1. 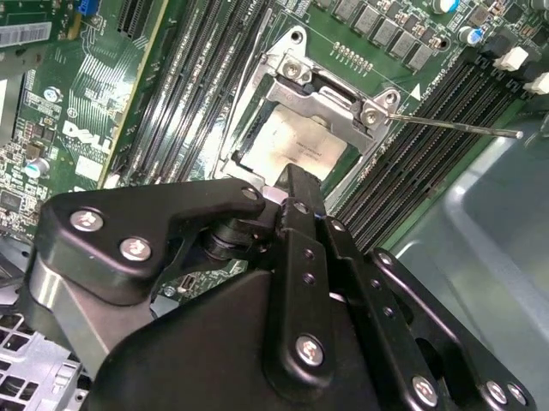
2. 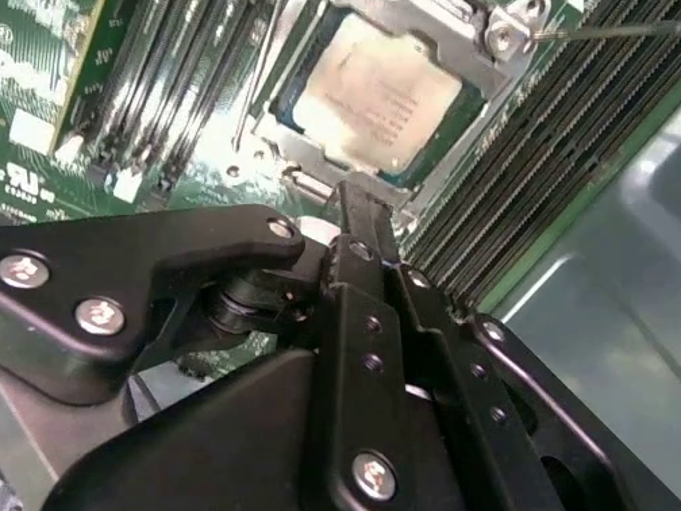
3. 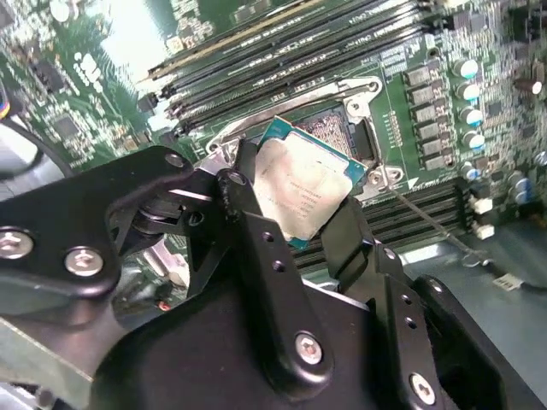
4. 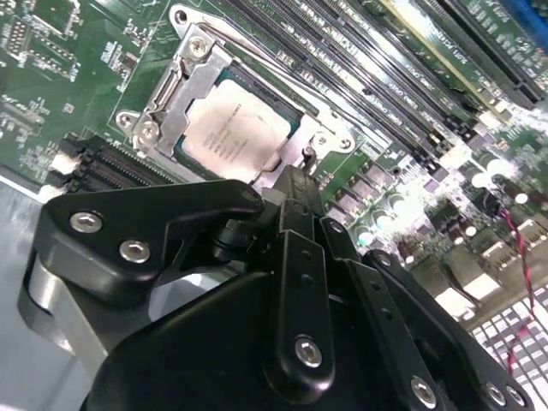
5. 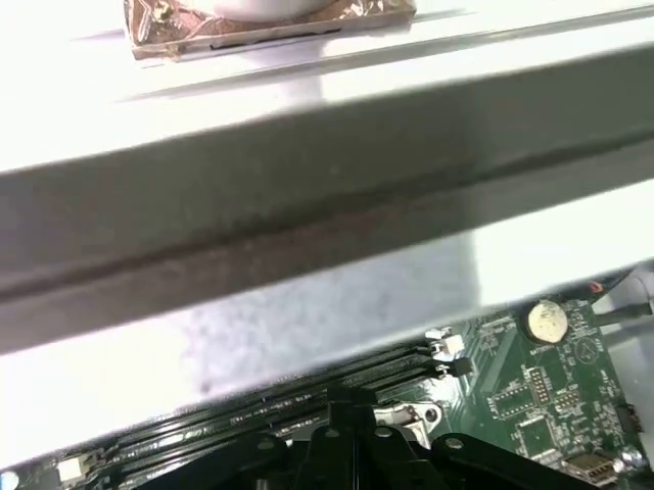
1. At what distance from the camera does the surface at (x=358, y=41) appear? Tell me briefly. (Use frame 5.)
Its depth is about 9.1 inches.
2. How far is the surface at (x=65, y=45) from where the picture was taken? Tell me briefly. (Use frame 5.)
I'd say 8.2 inches.
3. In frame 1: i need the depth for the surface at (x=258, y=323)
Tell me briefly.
It's about 2.9 inches away.
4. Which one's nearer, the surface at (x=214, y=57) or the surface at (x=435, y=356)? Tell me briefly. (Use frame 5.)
I'd say the surface at (x=435, y=356).
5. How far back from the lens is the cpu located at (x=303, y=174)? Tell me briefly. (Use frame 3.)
It's roughly 5.7 inches from the lens.
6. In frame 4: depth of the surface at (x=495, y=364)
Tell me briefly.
I'd say 3.6 inches.
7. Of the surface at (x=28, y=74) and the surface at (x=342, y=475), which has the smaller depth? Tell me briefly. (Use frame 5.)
the surface at (x=342, y=475)
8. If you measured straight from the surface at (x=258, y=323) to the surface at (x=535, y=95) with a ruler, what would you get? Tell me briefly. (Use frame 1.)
Close to 7.4 inches.
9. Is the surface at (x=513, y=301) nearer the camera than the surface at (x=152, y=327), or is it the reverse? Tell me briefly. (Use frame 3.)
Looks like the surface at (x=152, y=327).
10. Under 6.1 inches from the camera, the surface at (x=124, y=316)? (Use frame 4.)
Yes.
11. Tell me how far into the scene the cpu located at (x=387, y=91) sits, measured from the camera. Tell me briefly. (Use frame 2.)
The cpu located at (x=387, y=91) sits about 6.6 inches away.
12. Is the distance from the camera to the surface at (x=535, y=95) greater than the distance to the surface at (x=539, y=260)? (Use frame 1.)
Yes.
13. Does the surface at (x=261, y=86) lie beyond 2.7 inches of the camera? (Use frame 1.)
Yes.
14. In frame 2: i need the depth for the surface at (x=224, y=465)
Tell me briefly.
2.6 inches from the camera.
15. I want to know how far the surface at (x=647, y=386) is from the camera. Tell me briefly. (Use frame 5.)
It's about 8.4 inches away.
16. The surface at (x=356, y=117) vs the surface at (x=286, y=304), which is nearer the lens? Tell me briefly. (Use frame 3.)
Closer: the surface at (x=286, y=304)
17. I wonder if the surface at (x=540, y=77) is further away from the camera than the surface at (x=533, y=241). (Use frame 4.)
No.
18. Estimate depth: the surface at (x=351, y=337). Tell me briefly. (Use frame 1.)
It's roughly 3.3 inches from the lens.
